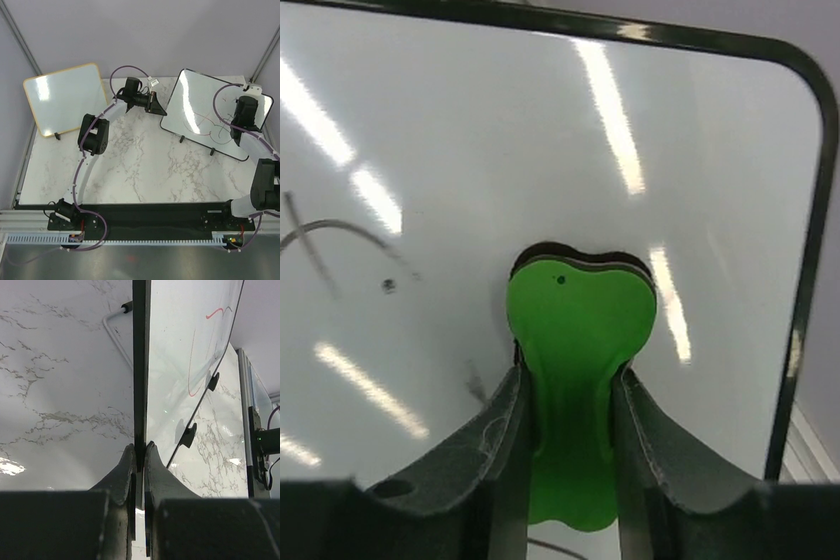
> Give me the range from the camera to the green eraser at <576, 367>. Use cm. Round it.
14
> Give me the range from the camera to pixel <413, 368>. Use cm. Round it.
16
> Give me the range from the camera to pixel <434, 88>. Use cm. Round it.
13
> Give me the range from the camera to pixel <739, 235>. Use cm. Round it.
15
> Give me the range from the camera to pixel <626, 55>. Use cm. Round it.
14
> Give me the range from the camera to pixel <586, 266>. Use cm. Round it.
14
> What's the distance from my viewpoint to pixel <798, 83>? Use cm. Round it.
14
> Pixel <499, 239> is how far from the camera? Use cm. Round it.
15
